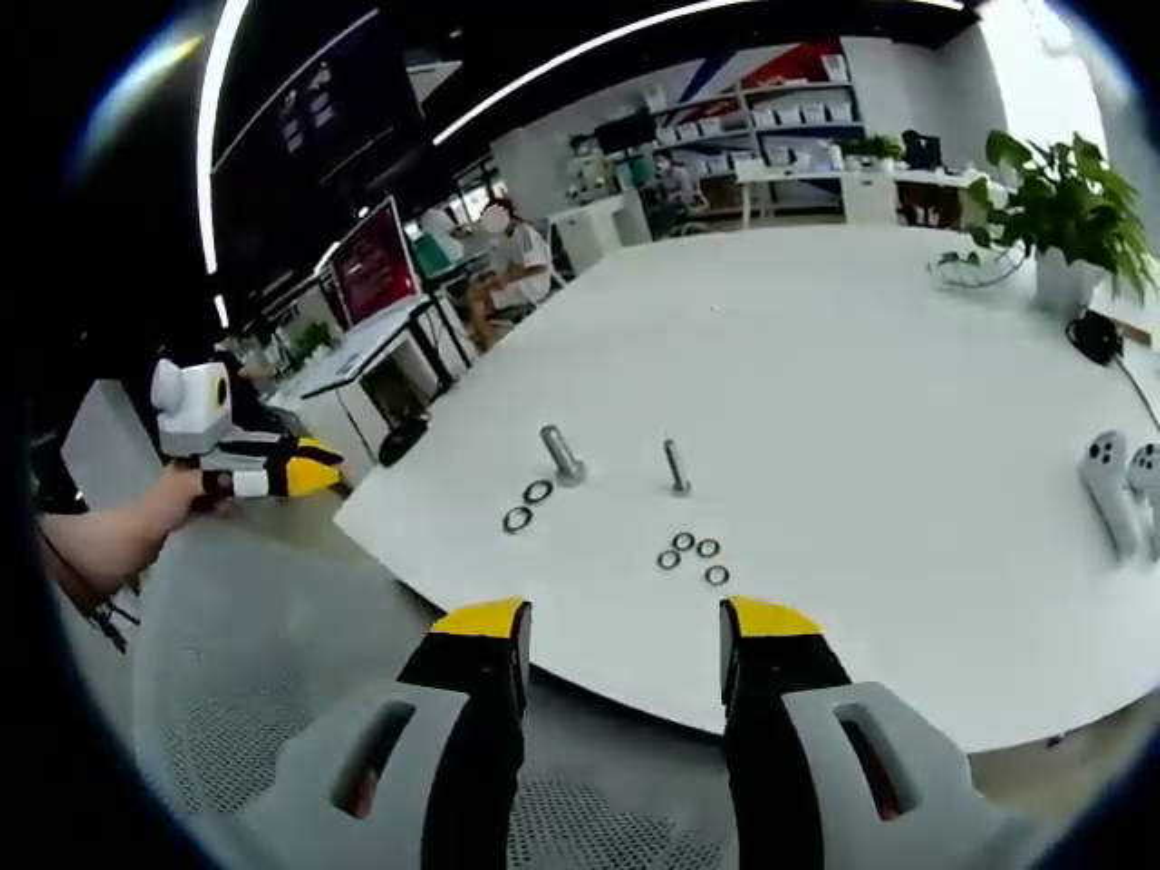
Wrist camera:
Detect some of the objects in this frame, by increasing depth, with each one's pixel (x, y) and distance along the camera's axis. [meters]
1. white desk: [798, 417]; 0.366 m
2. metal washer: [524, 513]; 0.393 m
3. metal bolt: [571, 472]; 0.397 m
4. metal washer: [537, 492]; 0.415 m
5. white desk: [334, 417]; 1.817 m
6. white desk: [869, 196]; 1.909 m
7. white desk: [591, 232]; 3.322 m

